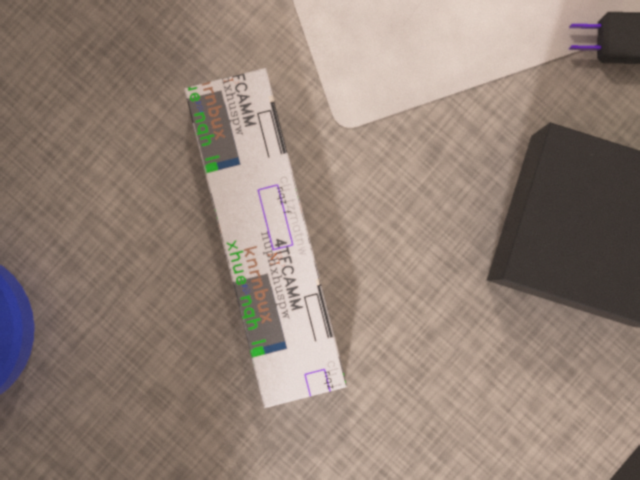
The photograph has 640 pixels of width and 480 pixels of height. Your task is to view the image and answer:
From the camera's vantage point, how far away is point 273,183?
0.628 m

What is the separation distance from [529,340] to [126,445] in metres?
0.243

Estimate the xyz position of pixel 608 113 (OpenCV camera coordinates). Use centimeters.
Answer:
(17.0, -7.5, 67.0)

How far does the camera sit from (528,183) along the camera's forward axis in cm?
62.3

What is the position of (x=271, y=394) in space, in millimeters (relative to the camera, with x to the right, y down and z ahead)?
(-27, 85, 622)

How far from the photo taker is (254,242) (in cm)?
62.6

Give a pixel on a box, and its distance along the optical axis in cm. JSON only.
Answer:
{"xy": [265, 238], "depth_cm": 62.6}

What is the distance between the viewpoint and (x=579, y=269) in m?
0.611

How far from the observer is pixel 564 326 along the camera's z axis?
0.664 m

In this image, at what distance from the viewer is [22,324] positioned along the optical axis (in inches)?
24.87

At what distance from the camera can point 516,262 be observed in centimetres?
61.1

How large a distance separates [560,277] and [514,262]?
26 mm

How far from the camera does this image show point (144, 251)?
2.180 feet

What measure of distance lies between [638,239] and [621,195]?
0.025 metres

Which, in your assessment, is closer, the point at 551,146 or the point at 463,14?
the point at 551,146

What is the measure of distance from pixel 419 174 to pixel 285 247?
0.098m

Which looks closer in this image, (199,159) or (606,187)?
(606,187)
